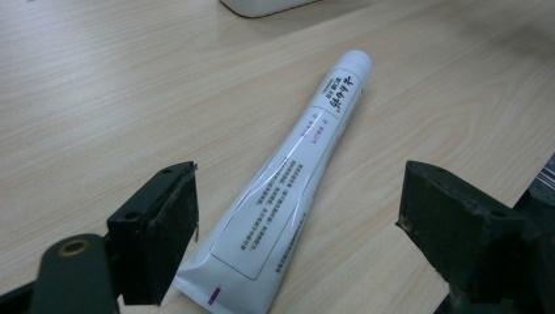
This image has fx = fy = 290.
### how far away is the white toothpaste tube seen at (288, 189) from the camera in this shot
14.7 centimetres

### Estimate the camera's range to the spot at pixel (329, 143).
16.9 centimetres

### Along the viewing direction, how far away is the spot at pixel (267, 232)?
13.6 centimetres

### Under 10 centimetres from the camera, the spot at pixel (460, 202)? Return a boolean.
true

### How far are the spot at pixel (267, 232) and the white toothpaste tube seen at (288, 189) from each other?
2.5 centimetres

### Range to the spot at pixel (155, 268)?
6.8 centimetres

